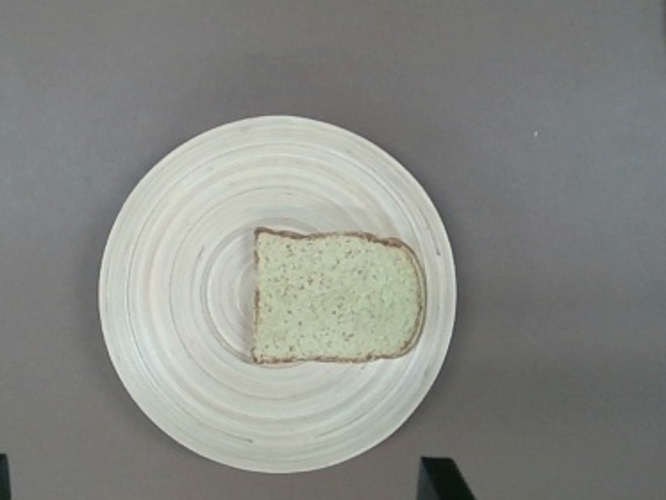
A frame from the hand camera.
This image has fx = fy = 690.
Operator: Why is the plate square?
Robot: The plate isn't square; it's round.
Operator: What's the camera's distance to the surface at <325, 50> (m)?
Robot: Close to 0.617 m.
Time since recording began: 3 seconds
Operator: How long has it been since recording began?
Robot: It has been 3 seconds since recording began.
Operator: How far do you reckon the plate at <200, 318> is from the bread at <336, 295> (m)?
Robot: Around 0.122 m, point to point.
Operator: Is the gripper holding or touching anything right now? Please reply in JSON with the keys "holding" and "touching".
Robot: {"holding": null, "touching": null}
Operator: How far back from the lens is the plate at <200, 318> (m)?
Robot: Its depth is about 0.604 m.
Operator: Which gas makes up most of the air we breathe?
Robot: Nitrogen
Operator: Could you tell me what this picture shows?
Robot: A slice of bread with a brown crust rests on a round, pale plate with a ringed pattern, set on a plain grey-brown surface.
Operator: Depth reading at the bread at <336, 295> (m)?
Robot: The depth is 0.589 m.
